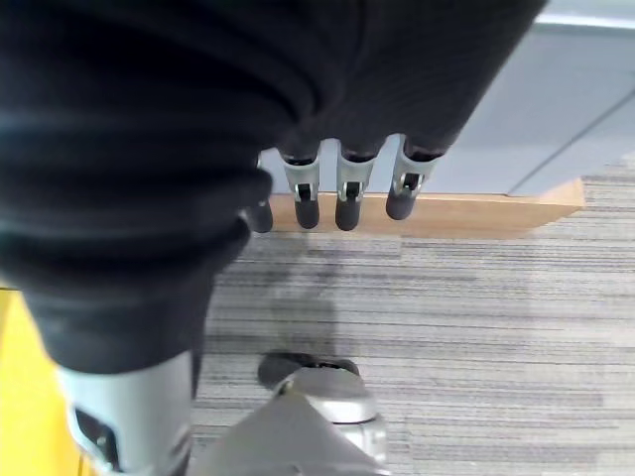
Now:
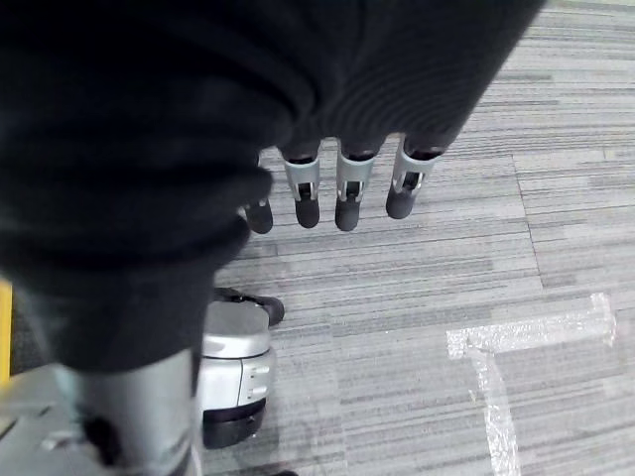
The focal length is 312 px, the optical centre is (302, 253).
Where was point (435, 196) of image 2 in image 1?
[541, 311]
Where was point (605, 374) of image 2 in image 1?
out of view
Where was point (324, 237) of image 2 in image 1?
[412, 343]
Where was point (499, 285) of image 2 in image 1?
[607, 424]
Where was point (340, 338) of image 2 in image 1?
[420, 460]
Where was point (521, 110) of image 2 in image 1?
out of view
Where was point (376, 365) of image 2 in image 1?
out of view
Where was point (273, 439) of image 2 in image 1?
out of view
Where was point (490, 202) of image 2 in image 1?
[606, 325]
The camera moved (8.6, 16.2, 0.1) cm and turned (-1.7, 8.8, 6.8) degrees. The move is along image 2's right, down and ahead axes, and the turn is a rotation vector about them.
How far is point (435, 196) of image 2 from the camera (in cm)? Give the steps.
Same point in image 1: (541, 311)
Lens distortion: small
With the camera's turn undone = (541, 311) rotated by (1.7, -8.8, -6.8) degrees = (476, 273)
Shift in y = 273 - 196 = 77 px
Pixels from centre = 273 - 253 = 20 px
Depth = (focal length * move down - pixels from centre * move ahead) / shift = (312 * 16.2 - 20 * 0.1) / 77 = (5054.4 - 2) / 77 = 5052.4 / 77 = 65.6 cm
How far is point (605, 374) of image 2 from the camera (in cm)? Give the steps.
Same point in image 1: out of view, so can't triangulate
Estimated depth ≈ 62.4 cm
